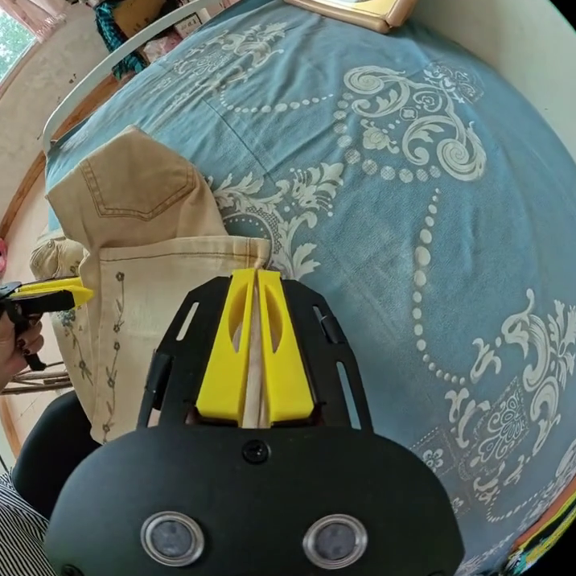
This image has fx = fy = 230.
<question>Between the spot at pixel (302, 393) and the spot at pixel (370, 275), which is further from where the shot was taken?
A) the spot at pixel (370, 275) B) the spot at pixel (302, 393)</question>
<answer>A</answer>
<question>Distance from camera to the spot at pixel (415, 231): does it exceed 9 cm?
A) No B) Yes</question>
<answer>B</answer>
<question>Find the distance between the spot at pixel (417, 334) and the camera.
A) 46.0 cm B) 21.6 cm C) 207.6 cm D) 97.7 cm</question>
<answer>B</answer>
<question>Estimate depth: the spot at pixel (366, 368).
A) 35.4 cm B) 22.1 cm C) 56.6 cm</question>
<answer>B</answer>
